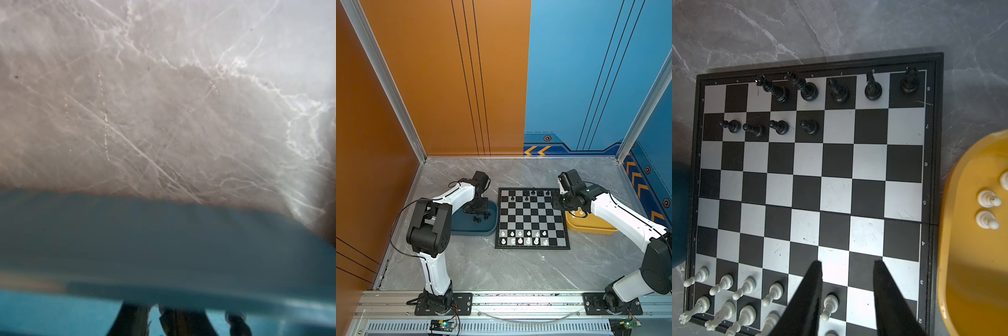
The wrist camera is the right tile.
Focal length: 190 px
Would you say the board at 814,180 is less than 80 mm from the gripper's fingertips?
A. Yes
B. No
B. No
